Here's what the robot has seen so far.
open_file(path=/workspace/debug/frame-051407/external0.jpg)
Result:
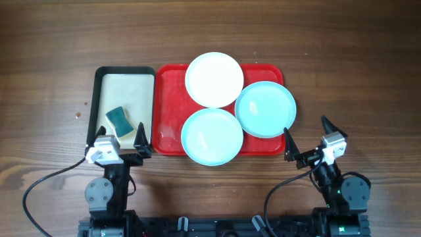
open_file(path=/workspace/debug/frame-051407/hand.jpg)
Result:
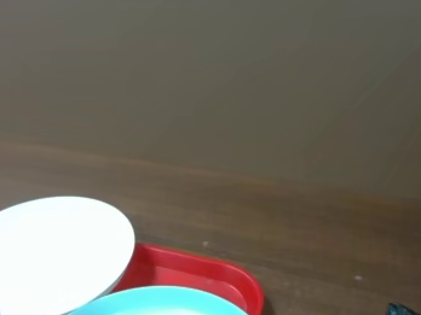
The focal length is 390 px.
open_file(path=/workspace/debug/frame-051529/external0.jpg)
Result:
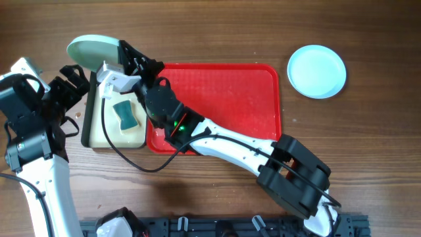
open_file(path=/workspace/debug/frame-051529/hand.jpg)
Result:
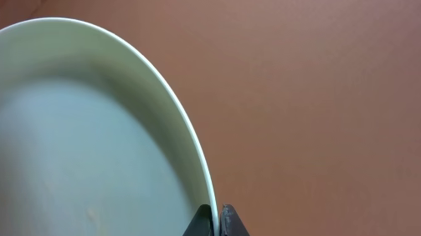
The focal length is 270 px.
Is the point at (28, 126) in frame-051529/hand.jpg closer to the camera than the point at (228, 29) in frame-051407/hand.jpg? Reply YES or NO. YES
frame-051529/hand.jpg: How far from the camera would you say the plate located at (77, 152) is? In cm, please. 12.7 centimeters
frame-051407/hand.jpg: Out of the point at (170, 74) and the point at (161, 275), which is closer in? The point at (161, 275)
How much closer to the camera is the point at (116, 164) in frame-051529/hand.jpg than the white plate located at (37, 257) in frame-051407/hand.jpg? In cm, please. 28.6 centimeters
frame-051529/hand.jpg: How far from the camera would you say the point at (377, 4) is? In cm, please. 41.8 centimeters
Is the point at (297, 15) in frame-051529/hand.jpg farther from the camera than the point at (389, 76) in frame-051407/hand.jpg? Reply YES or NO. NO
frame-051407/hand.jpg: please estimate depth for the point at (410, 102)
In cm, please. 54.1 centimeters
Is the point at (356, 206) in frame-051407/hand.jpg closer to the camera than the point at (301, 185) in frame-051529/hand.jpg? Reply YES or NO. NO
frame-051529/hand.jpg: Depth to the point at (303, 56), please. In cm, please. 44.3 centimeters
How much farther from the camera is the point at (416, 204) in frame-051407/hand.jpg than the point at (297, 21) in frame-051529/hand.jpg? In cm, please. 12.2 centimeters
